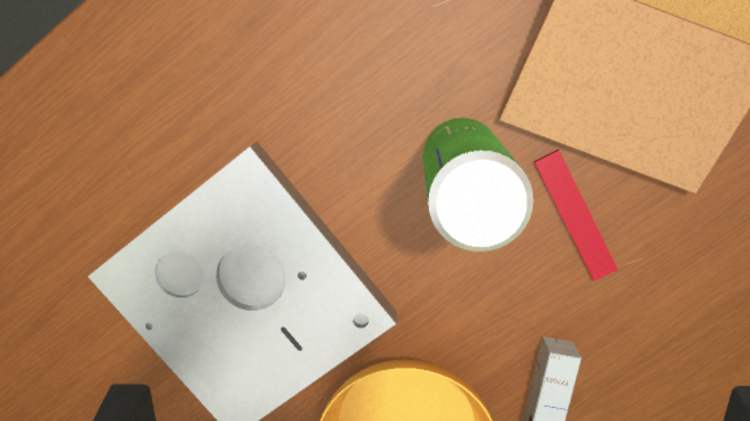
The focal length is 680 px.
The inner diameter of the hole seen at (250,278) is 5.0 centimeters.
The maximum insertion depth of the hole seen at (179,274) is 0.4 centimeters.
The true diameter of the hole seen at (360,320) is 1.1 centimeters.
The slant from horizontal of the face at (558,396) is 0 degrees.
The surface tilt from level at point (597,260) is 0 degrees.
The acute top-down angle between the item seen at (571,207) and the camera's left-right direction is 62 degrees.
